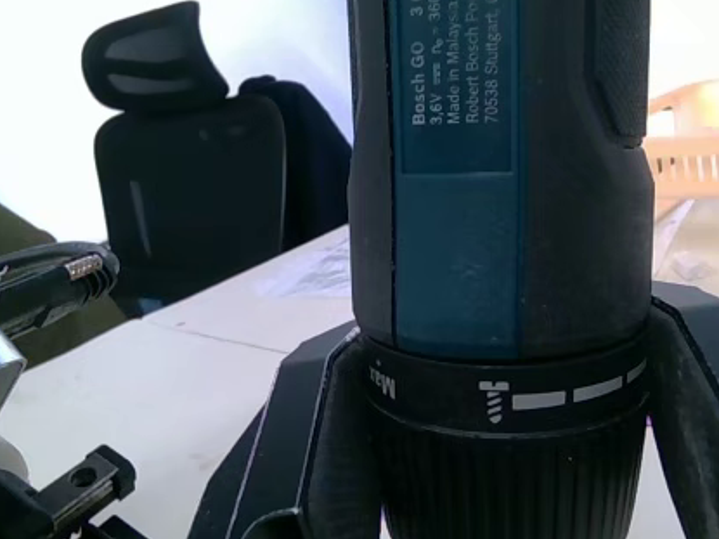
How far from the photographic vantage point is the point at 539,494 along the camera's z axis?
0.255ft

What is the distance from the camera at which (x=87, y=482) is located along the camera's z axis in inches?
6.74

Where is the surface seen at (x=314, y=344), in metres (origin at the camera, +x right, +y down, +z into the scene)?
(-0.006, 0.010, 0.090)

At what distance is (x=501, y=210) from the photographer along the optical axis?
7.1 cm

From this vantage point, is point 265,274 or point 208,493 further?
point 265,274

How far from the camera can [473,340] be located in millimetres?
74

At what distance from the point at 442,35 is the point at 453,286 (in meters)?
0.026

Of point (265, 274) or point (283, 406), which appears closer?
point (283, 406)

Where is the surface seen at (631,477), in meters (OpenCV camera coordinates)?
(0.035, 0.027, 0.084)

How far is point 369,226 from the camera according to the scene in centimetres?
8.0

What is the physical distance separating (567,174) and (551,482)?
3.6 centimetres

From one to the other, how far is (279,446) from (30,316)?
0.093 meters

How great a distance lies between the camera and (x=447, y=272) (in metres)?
0.074

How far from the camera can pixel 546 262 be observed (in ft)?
0.234

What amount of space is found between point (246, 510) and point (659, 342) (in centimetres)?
5.0

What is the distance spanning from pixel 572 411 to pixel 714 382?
16 mm

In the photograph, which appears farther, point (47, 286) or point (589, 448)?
point (47, 286)

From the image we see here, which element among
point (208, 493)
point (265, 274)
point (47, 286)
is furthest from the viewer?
point (265, 274)

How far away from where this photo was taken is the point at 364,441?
0.277ft

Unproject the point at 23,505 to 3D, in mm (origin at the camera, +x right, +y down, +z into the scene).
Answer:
(-70, 49, 149)

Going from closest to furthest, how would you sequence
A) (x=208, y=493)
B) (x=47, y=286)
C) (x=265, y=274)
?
(x=208, y=493) → (x=47, y=286) → (x=265, y=274)

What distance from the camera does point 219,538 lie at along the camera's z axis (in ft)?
0.203
